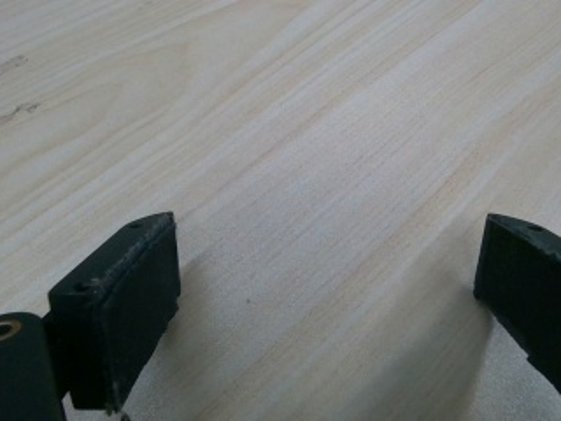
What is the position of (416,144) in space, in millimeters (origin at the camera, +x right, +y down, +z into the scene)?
(47, -23, 129)

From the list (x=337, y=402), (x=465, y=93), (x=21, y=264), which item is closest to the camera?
(x=337, y=402)

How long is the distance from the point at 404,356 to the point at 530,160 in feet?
0.262

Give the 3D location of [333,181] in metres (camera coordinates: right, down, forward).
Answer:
(0.017, -0.009, 0.123)

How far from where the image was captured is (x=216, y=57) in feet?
0.497

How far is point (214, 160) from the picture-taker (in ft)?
0.424

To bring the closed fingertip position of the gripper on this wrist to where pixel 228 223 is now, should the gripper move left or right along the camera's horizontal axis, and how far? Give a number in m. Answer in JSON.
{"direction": "left", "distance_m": 0.030}

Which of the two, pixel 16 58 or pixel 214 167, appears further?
pixel 16 58

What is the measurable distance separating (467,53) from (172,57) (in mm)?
117

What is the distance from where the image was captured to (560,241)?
74mm

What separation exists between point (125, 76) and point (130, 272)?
10.5 cm

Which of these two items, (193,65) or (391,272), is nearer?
(391,272)

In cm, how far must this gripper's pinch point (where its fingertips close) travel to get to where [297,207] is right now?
1.4

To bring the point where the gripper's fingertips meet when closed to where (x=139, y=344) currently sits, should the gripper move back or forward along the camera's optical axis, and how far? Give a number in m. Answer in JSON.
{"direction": "back", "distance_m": 0.040}

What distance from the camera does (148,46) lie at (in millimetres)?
156

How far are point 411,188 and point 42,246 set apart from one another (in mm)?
115

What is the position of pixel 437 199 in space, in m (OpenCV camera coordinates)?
(0.050, -0.004, 0.119)

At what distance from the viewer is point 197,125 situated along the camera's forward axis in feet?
0.448

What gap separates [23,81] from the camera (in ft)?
0.491

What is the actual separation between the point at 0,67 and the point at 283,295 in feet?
0.476

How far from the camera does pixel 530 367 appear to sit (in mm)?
85

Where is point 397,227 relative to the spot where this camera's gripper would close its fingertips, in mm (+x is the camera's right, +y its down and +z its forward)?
(22, -2, 2)

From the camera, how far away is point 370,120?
135 mm

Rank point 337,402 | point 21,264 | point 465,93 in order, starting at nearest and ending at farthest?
1. point 337,402
2. point 21,264
3. point 465,93

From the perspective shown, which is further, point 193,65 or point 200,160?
point 193,65

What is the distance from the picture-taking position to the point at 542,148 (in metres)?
0.126
